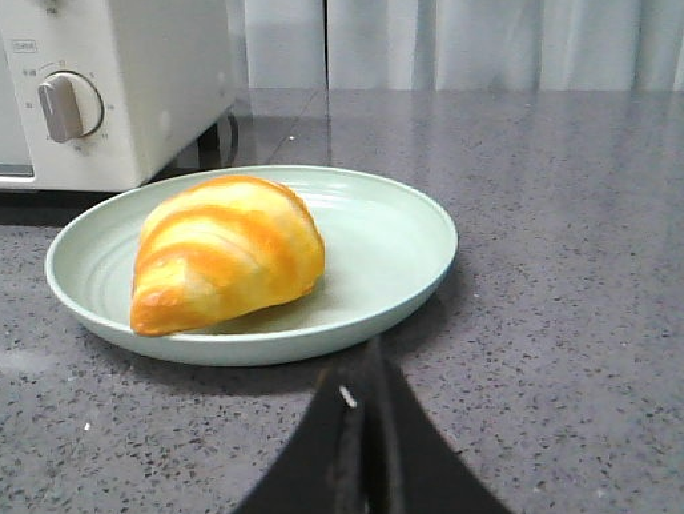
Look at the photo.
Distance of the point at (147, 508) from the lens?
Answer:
212 millimeters.
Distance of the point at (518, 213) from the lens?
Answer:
417 millimeters.
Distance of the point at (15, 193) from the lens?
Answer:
437 millimeters.
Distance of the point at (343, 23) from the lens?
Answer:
710 millimeters.
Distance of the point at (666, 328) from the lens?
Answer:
295 millimeters.
